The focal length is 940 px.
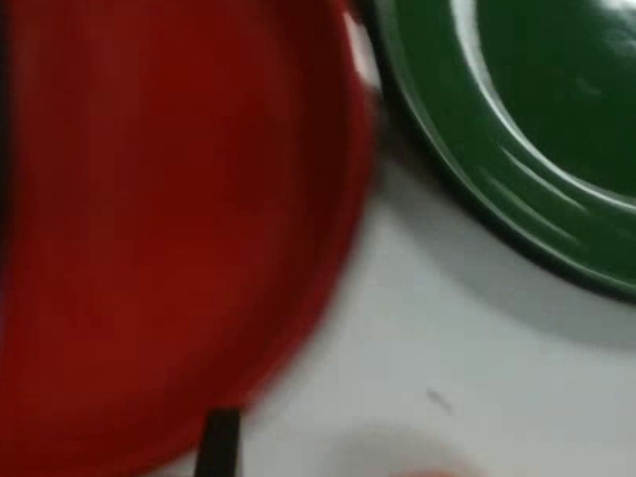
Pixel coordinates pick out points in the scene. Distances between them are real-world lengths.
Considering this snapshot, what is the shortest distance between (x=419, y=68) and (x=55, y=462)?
18.2cm

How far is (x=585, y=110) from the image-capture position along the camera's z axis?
334mm

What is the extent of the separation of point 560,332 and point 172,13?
0.584 feet

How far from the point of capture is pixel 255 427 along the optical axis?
33.3cm

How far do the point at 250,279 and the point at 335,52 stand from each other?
83mm

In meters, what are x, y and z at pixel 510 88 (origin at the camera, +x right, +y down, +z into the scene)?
(0.067, -0.052, 0.334)

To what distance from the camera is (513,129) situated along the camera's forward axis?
33.1 centimetres

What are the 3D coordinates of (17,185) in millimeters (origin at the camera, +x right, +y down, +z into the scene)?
(-108, -19, 339)

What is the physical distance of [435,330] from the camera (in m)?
0.334

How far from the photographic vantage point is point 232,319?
329 mm

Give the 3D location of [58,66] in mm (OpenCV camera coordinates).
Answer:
(-94, -62, 342)

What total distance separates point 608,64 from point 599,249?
0.069m

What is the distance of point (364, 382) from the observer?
0.333 metres

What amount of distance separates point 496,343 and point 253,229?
9.4 cm

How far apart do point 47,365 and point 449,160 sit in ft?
0.517

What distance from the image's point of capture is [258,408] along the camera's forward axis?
33.3 centimetres

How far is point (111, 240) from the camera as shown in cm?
33.7

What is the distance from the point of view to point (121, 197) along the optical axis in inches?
13.32
